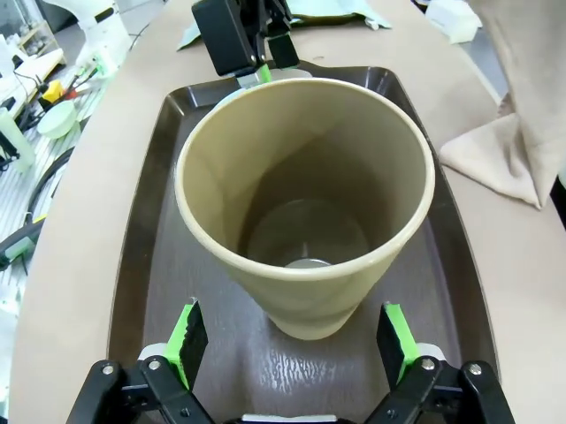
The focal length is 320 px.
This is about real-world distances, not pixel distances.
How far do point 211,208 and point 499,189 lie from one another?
0.934 ft

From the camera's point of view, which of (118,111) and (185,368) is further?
(118,111)

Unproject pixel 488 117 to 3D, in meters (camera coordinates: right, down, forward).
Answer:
(0.250, -0.126, 0.329)

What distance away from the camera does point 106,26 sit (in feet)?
2.113

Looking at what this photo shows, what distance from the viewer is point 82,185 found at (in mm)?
339

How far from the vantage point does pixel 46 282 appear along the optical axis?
10.72 inches

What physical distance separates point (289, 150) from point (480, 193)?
22.6cm

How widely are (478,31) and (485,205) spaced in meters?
2.976

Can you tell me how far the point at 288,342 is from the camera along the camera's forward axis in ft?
0.736

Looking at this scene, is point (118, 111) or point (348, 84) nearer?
point (348, 84)

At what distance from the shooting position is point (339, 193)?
176 mm

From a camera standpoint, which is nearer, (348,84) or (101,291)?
(348,84)

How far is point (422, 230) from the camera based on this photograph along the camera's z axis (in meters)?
0.259

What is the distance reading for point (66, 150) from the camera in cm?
57.8

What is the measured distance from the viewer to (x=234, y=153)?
13.7cm

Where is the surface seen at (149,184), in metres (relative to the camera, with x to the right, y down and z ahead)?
(-0.136, -0.035, 0.297)

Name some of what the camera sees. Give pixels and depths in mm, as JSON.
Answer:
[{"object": "cup", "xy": [305, 202], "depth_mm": 190}]

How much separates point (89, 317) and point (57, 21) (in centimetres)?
571.3
